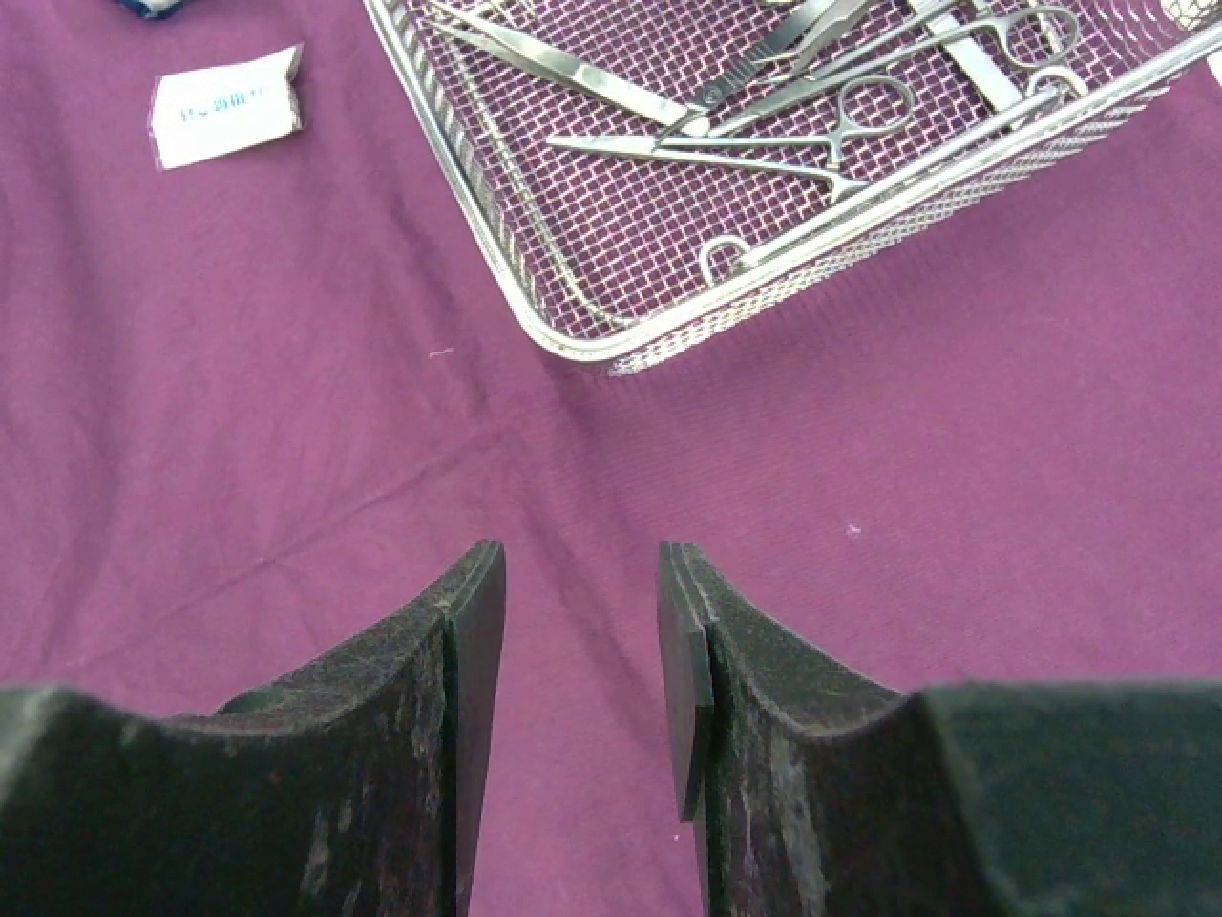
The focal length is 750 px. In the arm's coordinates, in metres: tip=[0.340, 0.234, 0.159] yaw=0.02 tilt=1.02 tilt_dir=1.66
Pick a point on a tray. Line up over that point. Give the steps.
Tray: at (596, 243)
Where the gripper would land: (631, 559)
Gap right in the picture ≈ -0.012 m
Gap up in the picture ≈ 0.123 m
Picture right, in the arm's axes = (cos(yaw), sin(yaw)) = (cos(0.02), sin(0.02)) = (1.000, 0.020)
Picture up, in the arm's axes = (-sin(yaw), cos(yaw)) = (-0.020, 1.000)
Move = gap right · picture right + gap up · picture up = -0.012 · (1.000, 0.020) + 0.123 · (-0.020, 1.000) = (-0.014, 0.123) m
New position = tip + move = (0.340, 0.234) + (-0.014, 0.123) = (0.326, 0.357) m
Length of the move = √((-0.014)² + 0.123²) = 0.124 m
Lined up before the move (within 0.02 m)? 0.124 ≥ 0.02, so no
